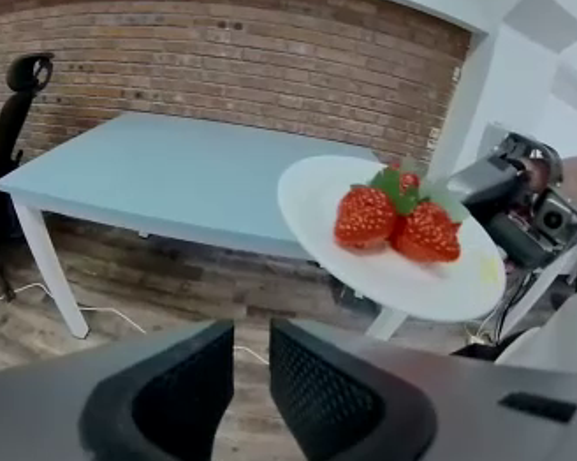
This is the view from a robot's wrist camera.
1. which one closer to camera, the spot at pixel (409, 131) or the spot at pixel (243, 78)?
spot at pixel (243, 78)
2. which one closer to camera, the spot at pixel (11, 219) or the spot at pixel (240, 226)?
spot at pixel (240, 226)
3. which one closer to camera, the spot at pixel (199, 194) or the spot at pixel (180, 315)?
spot at pixel (199, 194)
4. What's the depth to the spot at pixel (145, 50) (centimetres)?
92.3
5. distance the spot at pixel (11, 219) and the spot at pixel (243, 78)
(in centimetres)
124.0
